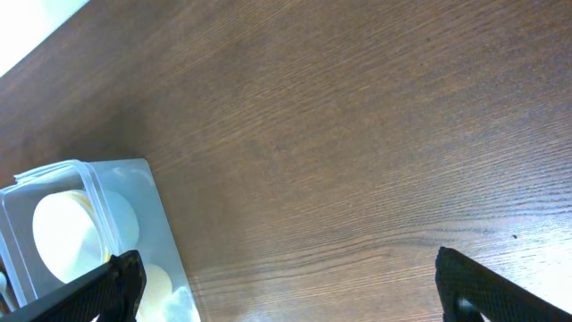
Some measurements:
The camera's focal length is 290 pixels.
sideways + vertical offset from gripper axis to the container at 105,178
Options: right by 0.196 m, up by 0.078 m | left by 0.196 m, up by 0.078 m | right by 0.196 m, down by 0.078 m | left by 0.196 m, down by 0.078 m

left by 0.196 m, down by 0.078 m

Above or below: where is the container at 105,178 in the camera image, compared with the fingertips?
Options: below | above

above

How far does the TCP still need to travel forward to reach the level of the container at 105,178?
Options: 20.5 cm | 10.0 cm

20.5 cm

